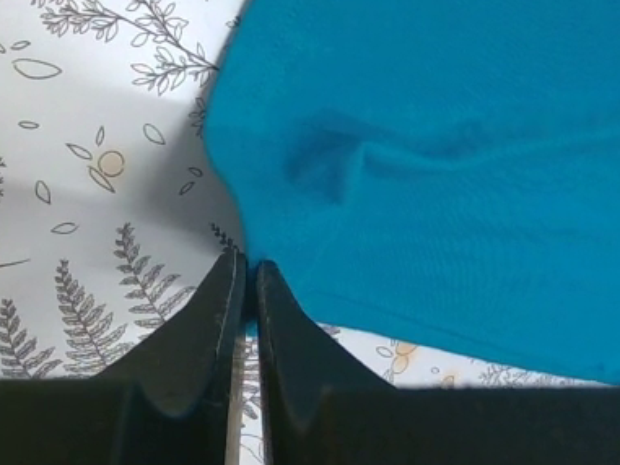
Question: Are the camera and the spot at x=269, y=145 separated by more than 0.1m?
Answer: yes

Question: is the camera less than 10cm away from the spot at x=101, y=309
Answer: no

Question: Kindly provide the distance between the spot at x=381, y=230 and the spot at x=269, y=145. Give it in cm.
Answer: 6cm

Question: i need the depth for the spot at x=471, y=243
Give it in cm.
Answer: 27cm

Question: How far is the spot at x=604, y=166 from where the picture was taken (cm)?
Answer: 31cm

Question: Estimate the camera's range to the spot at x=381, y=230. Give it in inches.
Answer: 9in

